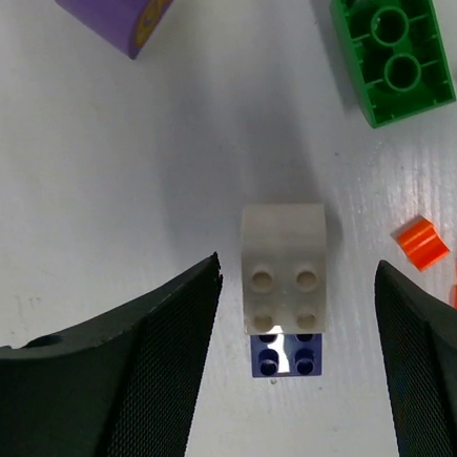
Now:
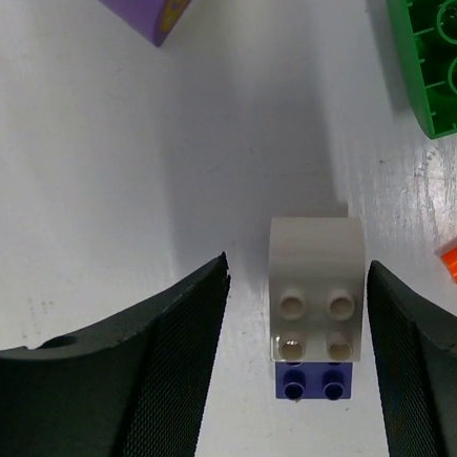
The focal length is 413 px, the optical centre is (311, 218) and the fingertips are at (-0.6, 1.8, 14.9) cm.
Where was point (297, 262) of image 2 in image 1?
[265, 241]
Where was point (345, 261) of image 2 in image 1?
[308, 240]
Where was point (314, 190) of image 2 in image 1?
[280, 181]
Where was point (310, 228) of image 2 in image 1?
[276, 212]
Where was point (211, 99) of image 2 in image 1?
[183, 104]
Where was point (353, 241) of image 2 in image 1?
[315, 223]
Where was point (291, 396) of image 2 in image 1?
[266, 373]
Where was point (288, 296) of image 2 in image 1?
[258, 271]
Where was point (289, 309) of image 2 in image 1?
[260, 283]
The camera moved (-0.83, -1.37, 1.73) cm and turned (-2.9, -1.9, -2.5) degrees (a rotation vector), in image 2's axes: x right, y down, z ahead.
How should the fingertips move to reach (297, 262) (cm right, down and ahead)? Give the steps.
In image 1: (265, 241)
Lens distortion: small
Corrected for the turn = (265, 241) rotated by (2.9, 1.9, 2.5) degrees = (278, 218)
Shift in y = 218 − 262 = -44 px
Pixels from centre = 218 − 218 = 0 px
Depth = (focal length × move down − pixels from centre × move ahead) ÷ shift = (413 × (-1.37) − 0 × 1.73) ÷ (-44) = (-565.81 − 0) ÷ (-44) = -565.81 ÷ (-44) = 12.9 cm
Right of the camera = (x − centre x) × depth ÷ focal length = (297 − 311) × 12.9 ÷ 413 = -0.4 cm
Down from the camera = (y − centre y) × depth ÷ focal length = (262 − 218) × 12.9 ÷ 413 = 1.4 cm
From the fingertips = (right, down, depth) − fingertips = (-0.4, 1.4, 12.9) − (-0.6, 1.8, 14.9) = (0.2, -0.4, -2.0) cm
Between the fingers? no
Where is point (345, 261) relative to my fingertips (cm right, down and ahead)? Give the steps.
In image 1: (308, 240)
Lens distortion: small
Corrected for the turn = (308, 240) rotated by (2.9, 1.9, 2.5) degrees = (321, 219)
Shift in y = 219 − 261 = -42 px
Pixels from centre = 219 − 218 = 1 px
Depth = (focal length × move down − pixels from centre × move ahead) ÷ shift = (413 × (-1.37) − 1 × 1.73) ÷ (-42) = (-565.81 − 1.73) ÷ (-42) = -567.54 ÷ (-42) = 13.5 cm
Right of the camera = (x − centre x) × depth ÷ focal length = (345 − 311) × 13.5 ÷ 413 = 1.1 cm
Down from the camera = (y − centre y) × depth ÷ focal length = (261 − 218) × 13.5 ÷ 413 = 1.4 cm
From the fingertips = (right, down, depth) − fingertips = (1.1, 1.4, 13.5) − (-0.6, 1.8, 14.9) = (1.7, -0.4, -1.4) cm
Between the fingers? maybe
